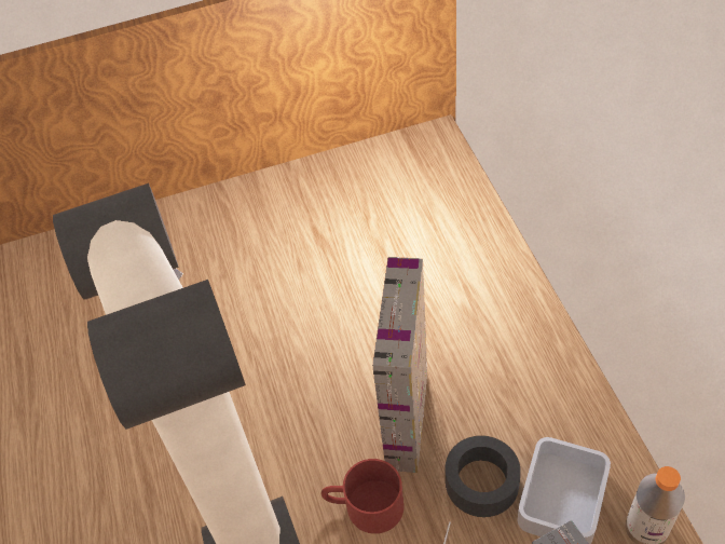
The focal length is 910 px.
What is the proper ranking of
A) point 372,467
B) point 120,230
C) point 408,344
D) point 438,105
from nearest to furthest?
point 120,230
point 408,344
point 372,467
point 438,105

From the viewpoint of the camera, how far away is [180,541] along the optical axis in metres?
1.410

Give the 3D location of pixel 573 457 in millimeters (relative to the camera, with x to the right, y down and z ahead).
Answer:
(330, 290, 1434)

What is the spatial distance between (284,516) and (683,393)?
1.622 m

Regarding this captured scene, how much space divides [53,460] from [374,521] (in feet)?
1.853

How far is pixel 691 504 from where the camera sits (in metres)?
2.297

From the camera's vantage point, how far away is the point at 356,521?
1384 mm

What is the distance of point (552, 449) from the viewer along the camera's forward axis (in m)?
1.439

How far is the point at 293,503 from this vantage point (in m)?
1.435

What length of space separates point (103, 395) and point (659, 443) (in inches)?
59.03

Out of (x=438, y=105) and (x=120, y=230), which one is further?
(x=438, y=105)

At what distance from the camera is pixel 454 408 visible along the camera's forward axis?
1519 mm

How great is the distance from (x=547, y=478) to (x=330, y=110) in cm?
84.8

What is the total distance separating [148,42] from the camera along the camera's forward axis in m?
1.588

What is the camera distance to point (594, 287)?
2727 mm

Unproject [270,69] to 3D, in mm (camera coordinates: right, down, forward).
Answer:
(-175, -384, 1717)

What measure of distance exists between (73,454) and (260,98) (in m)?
0.750

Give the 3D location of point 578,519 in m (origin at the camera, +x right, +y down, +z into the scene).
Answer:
(0.326, 0.374, 1.384)

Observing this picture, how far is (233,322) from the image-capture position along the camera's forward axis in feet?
5.455

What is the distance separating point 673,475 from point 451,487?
32.3 centimetres

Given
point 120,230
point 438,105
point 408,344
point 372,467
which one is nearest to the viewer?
point 120,230
